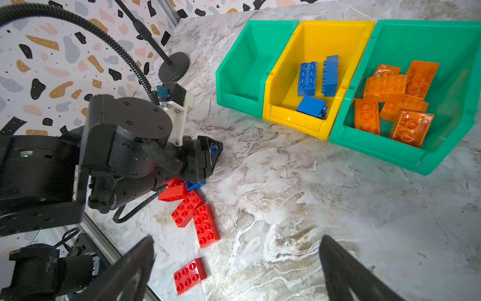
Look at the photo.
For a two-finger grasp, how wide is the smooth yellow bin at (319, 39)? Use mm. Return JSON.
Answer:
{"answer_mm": 121}
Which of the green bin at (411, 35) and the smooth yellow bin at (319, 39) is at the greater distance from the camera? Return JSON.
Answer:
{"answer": "smooth yellow bin"}
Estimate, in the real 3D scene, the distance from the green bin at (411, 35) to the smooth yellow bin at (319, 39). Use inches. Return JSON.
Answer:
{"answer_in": 5.0}
